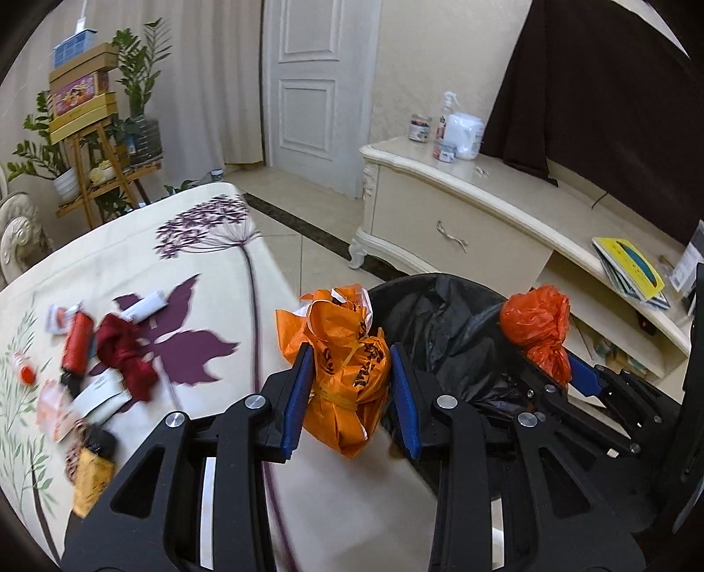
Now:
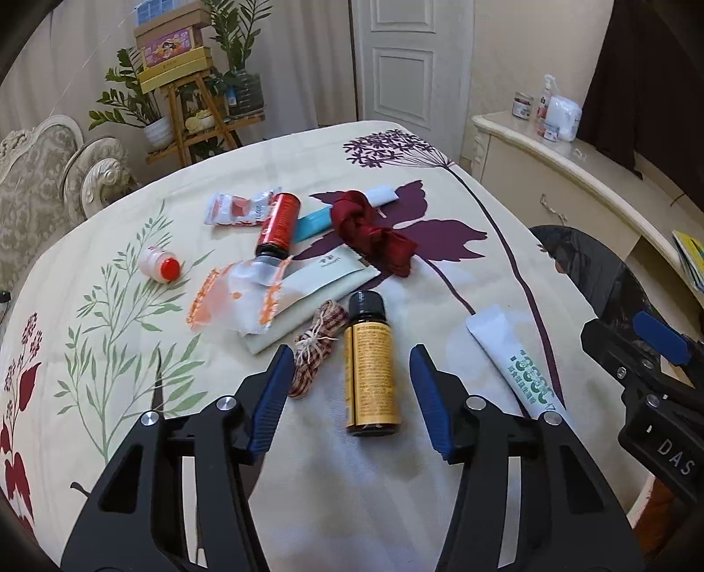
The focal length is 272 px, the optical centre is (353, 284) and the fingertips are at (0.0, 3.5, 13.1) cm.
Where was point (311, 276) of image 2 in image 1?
[87, 399]
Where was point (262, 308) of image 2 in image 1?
[53, 428]
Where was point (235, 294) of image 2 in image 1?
[44, 413]
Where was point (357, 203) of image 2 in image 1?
[114, 327]
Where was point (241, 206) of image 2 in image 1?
[61, 318]
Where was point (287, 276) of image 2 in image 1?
[75, 398]
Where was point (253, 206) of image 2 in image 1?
[68, 319]
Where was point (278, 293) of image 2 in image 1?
[61, 417]
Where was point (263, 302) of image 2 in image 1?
[54, 424]
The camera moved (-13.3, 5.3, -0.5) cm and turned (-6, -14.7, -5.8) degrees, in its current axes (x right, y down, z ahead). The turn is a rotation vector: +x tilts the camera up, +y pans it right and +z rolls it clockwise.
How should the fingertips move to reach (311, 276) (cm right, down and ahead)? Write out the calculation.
Match in image 1: (87, 399)
Lens distortion: too large to triangulate
Depth ≈ 16.1 cm
Right of the camera = (x - centre x) · depth / focal length = (311 - 353) · 16.1 / 272 = -2.5 cm
Down from the camera = (y - centre y) · depth / focal length = (276 - 284) · 16.1 / 272 = -0.5 cm
From the fingertips = (right, down, depth) - fingertips = (-2.5, -0.5, 16.1) - (0.0, 3.5, 13.1) = (-2.5, -4.0, 3.0) cm
Would the fingertips close on that exact spot? no
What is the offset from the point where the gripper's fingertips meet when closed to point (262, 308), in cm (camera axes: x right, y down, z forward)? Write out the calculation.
Match in image 1: (53, 428)
Lens distortion: too large to triangulate
Depth ≈ 13.1 cm
Right of the camera ≈ -4.6 cm
Down from the camera ≈ 1.2 cm
From the fingertips = (right, down, depth) - fingertips = (-4.6, 1.2, 13.1) - (0.0, 3.5, 13.1) = (-4.6, -2.3, 0.0) cm
Would the fingertips close on that exact spot? no
